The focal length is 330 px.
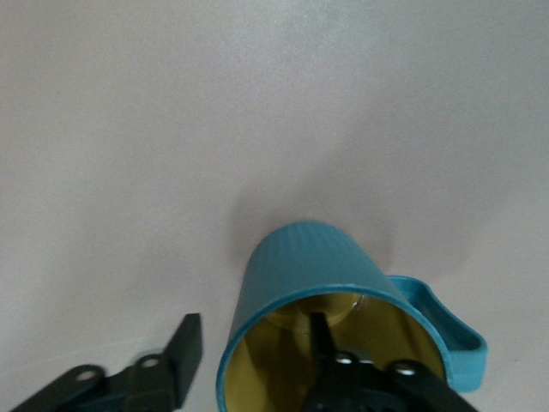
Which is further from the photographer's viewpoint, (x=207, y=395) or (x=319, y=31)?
(x=207, y=395)

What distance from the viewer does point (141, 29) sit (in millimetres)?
180

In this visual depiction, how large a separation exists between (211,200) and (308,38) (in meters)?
0.107

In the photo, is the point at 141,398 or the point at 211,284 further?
the point at 211,284

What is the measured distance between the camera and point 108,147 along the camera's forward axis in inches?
7.62

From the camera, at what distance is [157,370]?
110mm

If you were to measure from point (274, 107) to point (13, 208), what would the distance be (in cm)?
17.0

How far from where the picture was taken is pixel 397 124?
0.190 meters

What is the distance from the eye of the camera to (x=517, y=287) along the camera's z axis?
0.211 m

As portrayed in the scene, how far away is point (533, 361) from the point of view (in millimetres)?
221

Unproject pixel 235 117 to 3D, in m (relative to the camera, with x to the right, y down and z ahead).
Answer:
(-0.023, -0.052, 0.190)

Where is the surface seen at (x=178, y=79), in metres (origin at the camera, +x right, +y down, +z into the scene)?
(-0.055, -0.072, 0.185)

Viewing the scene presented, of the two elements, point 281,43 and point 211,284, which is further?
point 211,284

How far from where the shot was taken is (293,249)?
163 mm

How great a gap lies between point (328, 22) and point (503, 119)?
11.4cm

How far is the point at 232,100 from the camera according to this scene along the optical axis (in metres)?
0.188

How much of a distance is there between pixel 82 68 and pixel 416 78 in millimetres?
187
